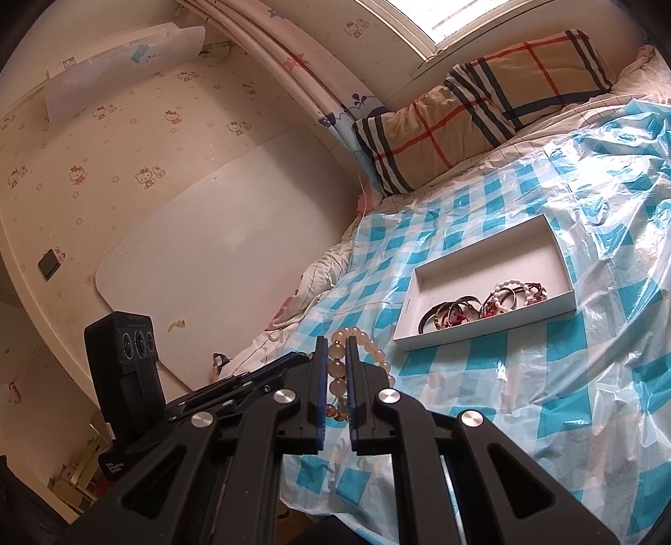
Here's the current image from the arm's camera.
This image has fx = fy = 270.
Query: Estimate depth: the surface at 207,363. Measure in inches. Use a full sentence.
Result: The surface at 207,363 lies at roughly 31.4 inches from the camera.
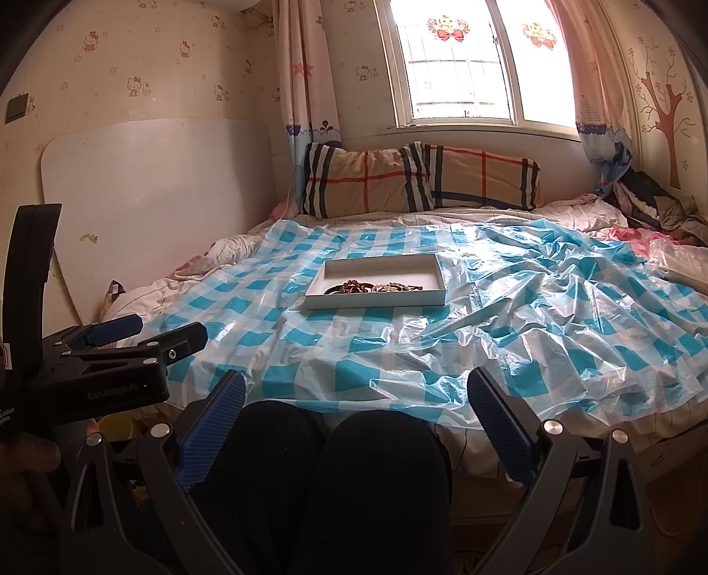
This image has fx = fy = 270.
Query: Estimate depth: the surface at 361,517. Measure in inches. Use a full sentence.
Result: The surface at 361,517 lies at roughly 6.6 inches from the camera.
